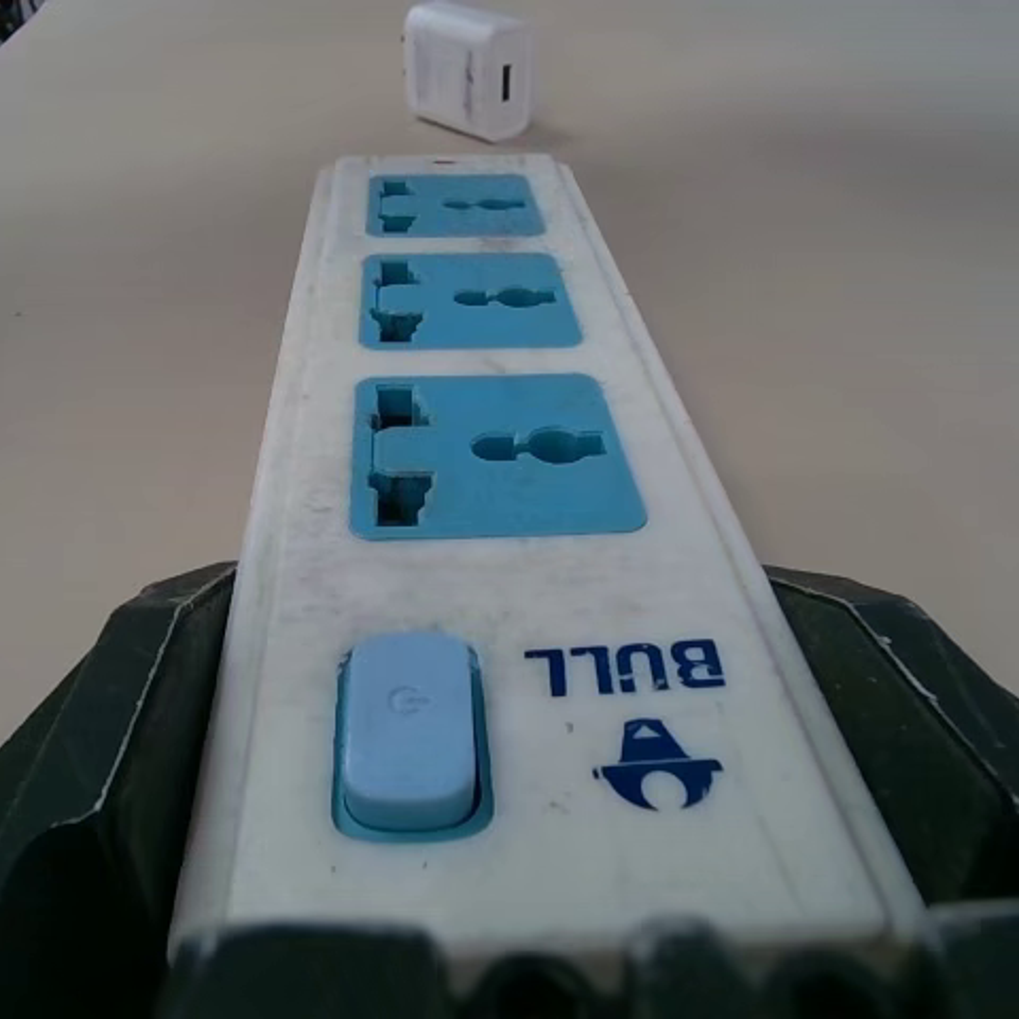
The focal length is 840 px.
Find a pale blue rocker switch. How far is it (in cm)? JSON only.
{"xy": [406, 731], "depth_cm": 6.8}
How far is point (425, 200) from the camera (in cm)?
16.2
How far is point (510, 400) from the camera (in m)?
0.109
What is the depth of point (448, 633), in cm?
7.4
